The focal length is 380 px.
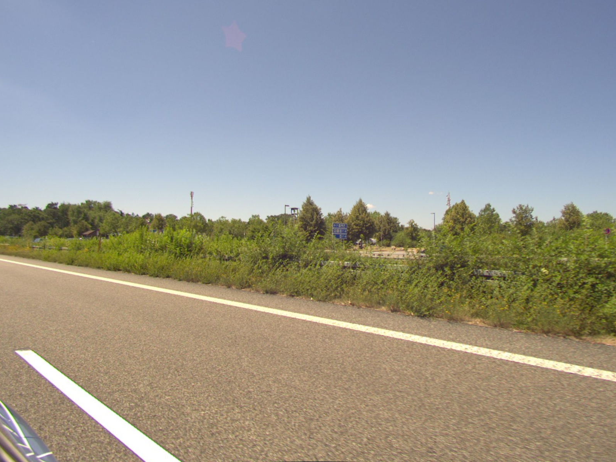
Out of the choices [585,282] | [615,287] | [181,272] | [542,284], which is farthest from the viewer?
[181,272]

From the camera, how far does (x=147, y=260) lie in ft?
50.5

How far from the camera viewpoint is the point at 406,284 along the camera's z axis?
7.74 m

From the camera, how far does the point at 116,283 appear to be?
12129mm

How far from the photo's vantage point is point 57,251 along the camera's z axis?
25.2m

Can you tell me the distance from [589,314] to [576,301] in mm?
422

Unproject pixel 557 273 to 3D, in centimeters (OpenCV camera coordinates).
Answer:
(414, 69, 625)

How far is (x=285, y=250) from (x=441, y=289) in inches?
194

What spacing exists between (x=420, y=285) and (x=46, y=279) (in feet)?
42.3

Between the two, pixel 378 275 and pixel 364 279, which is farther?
pixel 364 279

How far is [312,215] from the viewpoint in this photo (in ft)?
210

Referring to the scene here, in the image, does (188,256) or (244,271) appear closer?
(244,271)

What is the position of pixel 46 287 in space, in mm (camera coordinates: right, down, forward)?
(-7614, 1600, 11407)

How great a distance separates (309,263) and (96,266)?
1180 cm

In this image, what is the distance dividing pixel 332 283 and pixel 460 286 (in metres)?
2.87

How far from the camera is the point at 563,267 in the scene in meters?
6.49

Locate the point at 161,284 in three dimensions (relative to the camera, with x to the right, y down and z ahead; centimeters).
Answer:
(-451, 160, 1199)

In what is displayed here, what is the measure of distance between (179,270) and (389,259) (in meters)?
7.22

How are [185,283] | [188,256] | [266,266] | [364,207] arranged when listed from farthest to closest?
1. [364,207]
2. [188,256]
3. [185,283]
4. [266,266]

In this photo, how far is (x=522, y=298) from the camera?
21.7ft

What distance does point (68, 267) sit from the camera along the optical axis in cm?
1872

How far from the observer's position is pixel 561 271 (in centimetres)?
645

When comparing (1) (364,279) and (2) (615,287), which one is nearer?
(2) (615,287)
